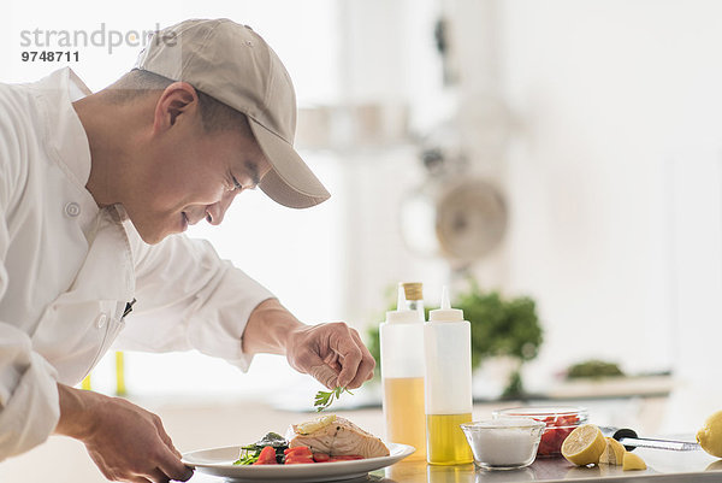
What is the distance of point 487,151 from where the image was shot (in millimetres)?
4512

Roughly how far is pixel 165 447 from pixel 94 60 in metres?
0.56

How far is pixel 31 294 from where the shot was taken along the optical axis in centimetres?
114

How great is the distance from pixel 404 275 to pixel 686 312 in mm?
1719

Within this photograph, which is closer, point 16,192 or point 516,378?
point 16,192

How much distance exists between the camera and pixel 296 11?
4.18 meters

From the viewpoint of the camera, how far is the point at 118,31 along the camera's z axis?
129cm

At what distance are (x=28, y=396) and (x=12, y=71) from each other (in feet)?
1.77

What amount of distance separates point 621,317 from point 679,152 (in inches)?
31.6

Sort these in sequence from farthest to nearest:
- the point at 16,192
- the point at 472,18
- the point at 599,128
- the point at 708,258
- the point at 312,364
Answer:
1. the point at 472,18
2. the point at 599,128
3. the point at 708,258
4. the point at 312,364
5. the point at 16,192

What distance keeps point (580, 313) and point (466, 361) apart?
9.55 feet

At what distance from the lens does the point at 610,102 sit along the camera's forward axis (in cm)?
380

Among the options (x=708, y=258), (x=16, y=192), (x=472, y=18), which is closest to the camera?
(x=16, y=192)

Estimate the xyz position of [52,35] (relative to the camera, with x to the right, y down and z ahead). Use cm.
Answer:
(-44, -29, 128)

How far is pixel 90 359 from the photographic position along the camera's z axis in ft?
4.19

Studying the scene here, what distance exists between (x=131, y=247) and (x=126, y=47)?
29 cm

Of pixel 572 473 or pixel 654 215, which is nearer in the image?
pixel 572 473

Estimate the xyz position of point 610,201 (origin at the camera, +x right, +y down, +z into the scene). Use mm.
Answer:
(1035, -165, 3764)

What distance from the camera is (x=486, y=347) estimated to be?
304cm

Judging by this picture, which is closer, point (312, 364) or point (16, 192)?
point (16, 192)

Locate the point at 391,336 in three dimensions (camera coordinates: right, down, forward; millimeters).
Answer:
(44, 137, 1312)

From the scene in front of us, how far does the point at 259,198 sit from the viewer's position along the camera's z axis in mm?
3707

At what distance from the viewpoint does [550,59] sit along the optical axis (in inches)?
170
